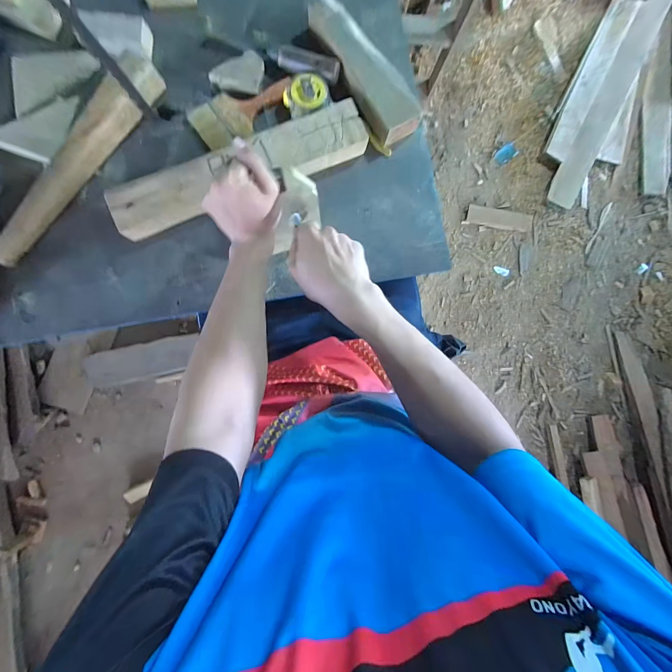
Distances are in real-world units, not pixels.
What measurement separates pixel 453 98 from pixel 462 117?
88mm

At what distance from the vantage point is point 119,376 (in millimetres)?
1133

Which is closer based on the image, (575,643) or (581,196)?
(575,643)

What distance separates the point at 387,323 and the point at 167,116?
1.664 ft

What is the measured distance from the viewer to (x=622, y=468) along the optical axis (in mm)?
1255

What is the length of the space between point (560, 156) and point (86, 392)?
7.131 feet

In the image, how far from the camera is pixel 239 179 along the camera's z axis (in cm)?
34.7

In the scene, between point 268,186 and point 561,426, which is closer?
point 268,186

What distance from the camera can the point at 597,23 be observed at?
1.349 m

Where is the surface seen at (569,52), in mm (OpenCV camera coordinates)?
(1053, -1279, 1365)

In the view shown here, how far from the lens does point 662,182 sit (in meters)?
1.367

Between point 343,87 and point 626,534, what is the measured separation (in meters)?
1.722

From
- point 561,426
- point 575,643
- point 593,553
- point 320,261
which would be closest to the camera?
point 575,643

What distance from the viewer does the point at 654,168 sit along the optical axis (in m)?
1.360

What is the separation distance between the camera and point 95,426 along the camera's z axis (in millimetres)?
1111

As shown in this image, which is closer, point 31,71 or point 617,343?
point 31,71

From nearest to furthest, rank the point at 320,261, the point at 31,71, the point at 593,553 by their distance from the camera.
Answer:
the point at 593,553 < the point at 320,261 < the point at 31,71

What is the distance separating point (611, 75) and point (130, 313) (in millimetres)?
2139

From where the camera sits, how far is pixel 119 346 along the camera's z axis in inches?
44.56

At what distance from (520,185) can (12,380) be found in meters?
2.097

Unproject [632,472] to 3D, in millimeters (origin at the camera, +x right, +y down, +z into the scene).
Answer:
(1221, 560, 1245)

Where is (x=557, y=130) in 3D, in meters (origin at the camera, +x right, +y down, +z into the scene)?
(0.980, -0.908, 1.338)

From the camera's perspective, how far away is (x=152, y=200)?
44.6cm
